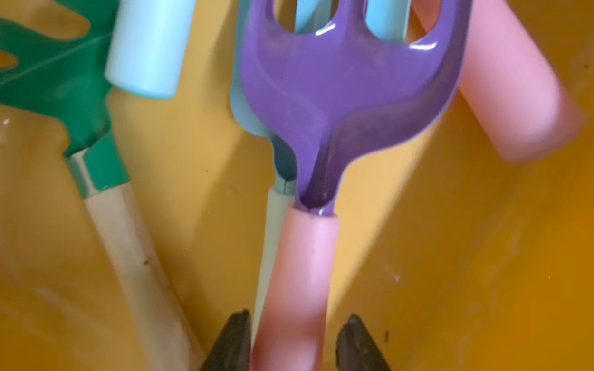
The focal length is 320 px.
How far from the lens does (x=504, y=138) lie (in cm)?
11.0

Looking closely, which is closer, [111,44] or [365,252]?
[111,44]

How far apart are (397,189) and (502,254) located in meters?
0.048

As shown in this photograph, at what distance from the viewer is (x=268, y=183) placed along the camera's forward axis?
5.34 inches

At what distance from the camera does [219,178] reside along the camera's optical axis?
0.452 ft

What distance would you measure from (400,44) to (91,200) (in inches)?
4.95

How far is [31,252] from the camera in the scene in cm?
14.9

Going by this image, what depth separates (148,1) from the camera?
0.331 feet

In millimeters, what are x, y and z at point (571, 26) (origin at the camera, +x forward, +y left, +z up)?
(118, -104, 57)

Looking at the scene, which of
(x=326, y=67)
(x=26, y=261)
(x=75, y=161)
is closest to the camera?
(x=326, y=67)

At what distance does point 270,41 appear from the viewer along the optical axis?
101 millimetres

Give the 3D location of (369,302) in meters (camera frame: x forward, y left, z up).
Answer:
(0.143, -0.031, -0.046)

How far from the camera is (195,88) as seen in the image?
5.16 inches

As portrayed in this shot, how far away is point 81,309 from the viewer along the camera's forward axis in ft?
0.500

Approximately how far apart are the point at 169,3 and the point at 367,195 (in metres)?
0.101

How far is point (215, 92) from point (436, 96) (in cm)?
8.5

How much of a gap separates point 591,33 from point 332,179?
11.7 cm

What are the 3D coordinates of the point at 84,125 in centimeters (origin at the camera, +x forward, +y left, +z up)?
(12.2, 8.4, 2.2)

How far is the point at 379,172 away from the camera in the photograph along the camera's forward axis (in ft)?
0.435

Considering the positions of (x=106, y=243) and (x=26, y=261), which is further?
(x=26, y=261)

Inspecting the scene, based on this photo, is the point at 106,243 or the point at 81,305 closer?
the point at 106,243

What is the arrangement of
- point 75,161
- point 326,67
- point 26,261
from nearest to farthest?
point 326,67
point 75,161
point 26,261

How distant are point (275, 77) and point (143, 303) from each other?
0.098 meters
